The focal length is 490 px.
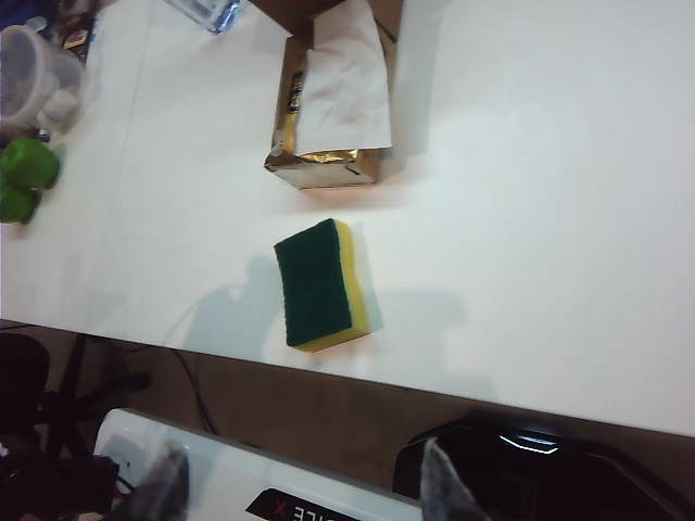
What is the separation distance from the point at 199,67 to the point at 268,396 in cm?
105.0

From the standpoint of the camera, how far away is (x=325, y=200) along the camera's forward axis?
486mm

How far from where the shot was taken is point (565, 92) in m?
0.372

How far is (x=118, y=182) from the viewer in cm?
71.8

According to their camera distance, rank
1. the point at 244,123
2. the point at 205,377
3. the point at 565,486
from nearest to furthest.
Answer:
the point at 244,123, the point at 565,486, the point at 205,377

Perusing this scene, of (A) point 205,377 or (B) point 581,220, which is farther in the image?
(A) point 205,377

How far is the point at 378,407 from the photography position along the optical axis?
126.5cm

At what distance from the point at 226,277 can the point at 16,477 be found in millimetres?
272

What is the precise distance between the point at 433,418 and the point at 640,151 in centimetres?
96.2

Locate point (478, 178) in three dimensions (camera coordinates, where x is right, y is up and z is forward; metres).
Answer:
(0.100, 0.065, 0.398)

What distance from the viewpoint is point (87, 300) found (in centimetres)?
70.1

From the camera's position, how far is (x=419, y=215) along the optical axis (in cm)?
42.2

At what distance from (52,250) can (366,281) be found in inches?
23.98

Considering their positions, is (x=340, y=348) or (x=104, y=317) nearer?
(x=340, y=348)

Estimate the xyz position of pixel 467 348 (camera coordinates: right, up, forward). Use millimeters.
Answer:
(86, -68, 374)

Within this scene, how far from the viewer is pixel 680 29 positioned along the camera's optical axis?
1.100 ft

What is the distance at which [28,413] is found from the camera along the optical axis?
1624 millimetres
